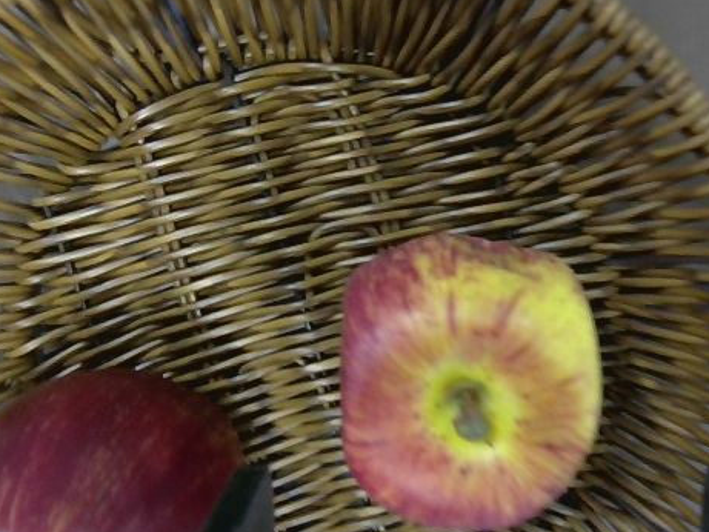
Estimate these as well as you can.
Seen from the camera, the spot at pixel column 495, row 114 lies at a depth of 19.8cm.
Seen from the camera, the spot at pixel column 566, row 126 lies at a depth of 19.1cm.
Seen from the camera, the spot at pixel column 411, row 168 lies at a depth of 20.7cm.
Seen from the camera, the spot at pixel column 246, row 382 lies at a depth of 22.4cm.
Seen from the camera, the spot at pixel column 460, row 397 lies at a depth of 15.4cm.
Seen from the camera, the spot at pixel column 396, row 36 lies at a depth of 19.1cm.
